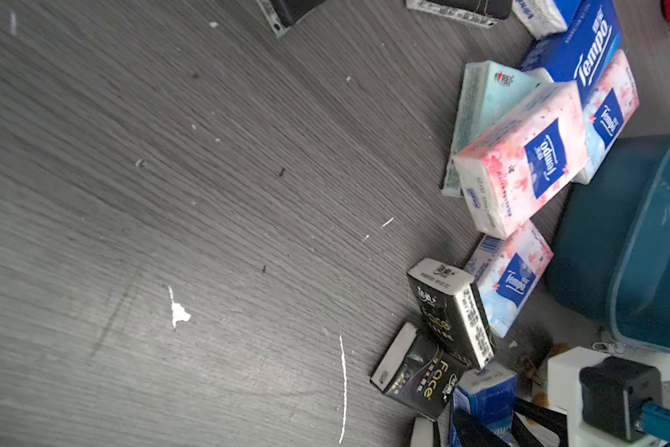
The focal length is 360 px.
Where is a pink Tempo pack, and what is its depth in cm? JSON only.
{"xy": [528, 155], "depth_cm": 19.1}
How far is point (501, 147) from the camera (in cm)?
18.6
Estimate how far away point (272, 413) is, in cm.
22.0
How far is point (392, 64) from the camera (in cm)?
20.3
